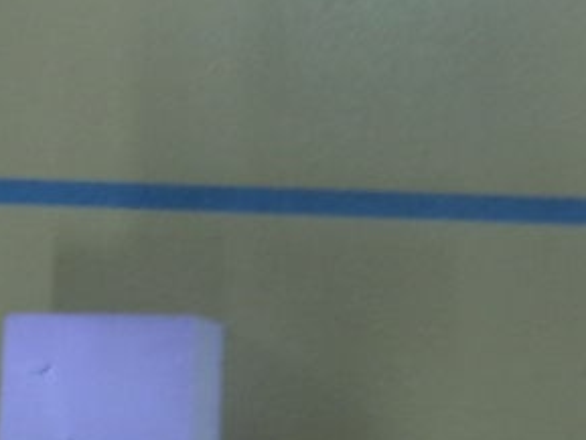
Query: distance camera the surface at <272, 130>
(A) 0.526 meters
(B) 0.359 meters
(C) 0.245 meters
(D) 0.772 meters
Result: (B) 0.359 meters
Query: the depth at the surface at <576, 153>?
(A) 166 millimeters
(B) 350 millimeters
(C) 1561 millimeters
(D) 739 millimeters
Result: (B) 350 millimeters
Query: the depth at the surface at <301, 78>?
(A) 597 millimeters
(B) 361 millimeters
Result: (B) 361 millimeters
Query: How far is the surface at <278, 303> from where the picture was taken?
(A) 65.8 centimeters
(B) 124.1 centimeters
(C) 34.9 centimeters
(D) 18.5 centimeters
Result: (C) 34.9 centimeters
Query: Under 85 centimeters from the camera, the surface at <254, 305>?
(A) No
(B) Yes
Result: (B) Yes
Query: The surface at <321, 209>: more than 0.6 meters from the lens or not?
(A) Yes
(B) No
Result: (B) No
